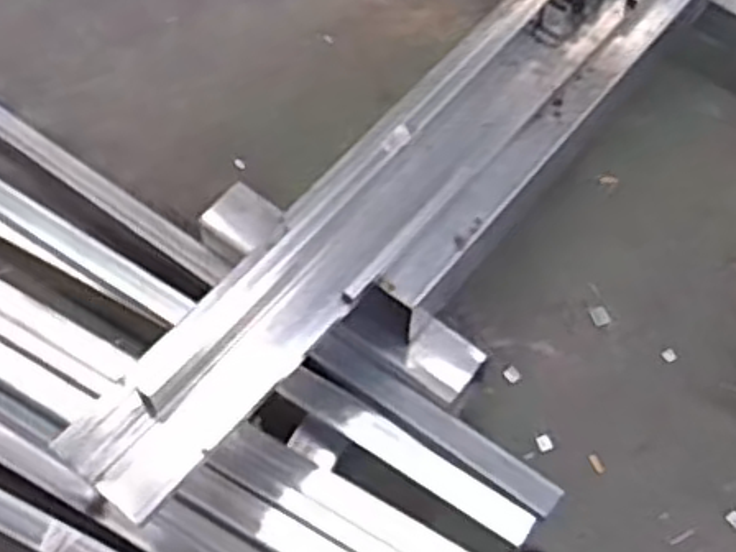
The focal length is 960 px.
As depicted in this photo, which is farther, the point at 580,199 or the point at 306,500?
the point at 580,199

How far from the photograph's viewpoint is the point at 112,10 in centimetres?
187.6

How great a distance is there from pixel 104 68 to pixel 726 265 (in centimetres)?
116.4

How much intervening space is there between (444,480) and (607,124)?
793 mm

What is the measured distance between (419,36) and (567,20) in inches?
17.79

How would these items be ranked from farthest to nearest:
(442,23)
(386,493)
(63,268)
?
(442,23)
(63,268)
(386,493)

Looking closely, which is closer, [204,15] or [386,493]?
[386,493]

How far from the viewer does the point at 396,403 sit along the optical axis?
1.377 m

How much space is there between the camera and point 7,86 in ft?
5.757

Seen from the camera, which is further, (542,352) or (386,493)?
(542,352)

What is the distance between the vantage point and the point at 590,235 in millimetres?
1669

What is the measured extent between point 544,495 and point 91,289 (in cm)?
77.4

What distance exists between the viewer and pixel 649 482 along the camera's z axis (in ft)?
4.810

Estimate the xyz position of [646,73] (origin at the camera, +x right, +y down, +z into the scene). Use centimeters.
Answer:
(51.3, -37.1, 179.3)

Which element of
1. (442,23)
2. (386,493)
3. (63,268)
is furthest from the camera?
(442,23)

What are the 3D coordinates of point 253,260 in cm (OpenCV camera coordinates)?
(-15.6, -2.0, 132.5)

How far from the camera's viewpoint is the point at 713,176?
1.688 metres

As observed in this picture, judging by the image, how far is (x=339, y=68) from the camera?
73.64 inches

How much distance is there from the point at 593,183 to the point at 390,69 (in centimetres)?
45.4

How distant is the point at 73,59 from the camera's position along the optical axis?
1810 millimetres

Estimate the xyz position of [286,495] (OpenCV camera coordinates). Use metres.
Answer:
(-0.114, 0.310, 1.340)

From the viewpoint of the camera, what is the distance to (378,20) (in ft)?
6.206

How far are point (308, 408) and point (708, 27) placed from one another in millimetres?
1023
